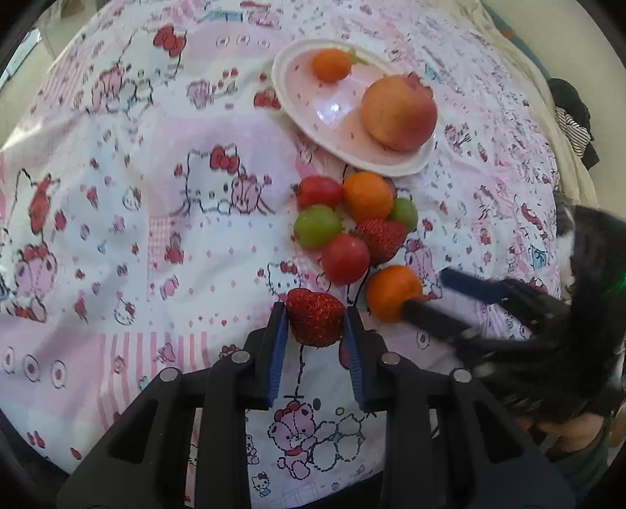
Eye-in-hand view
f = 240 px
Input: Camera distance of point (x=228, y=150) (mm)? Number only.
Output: 163
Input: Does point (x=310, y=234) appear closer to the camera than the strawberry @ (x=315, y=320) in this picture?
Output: no
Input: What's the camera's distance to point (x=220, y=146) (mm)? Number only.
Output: 159
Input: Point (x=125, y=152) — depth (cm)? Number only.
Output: 12.8
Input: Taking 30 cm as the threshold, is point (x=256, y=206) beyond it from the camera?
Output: no
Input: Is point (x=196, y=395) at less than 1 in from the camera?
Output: no
